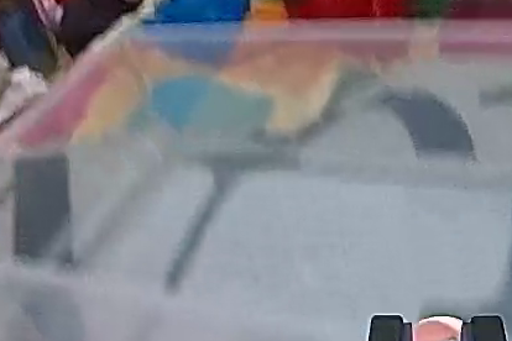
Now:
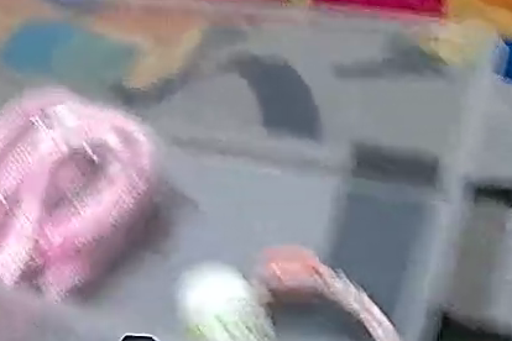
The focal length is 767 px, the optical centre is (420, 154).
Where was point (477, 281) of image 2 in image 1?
out of view
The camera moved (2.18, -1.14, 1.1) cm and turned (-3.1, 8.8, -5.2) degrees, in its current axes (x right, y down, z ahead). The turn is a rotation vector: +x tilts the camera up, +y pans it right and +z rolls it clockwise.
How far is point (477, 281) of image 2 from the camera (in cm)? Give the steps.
Same point in image 1: out of view, so can't triangulate
Estimated depth ~ 28.0 cm
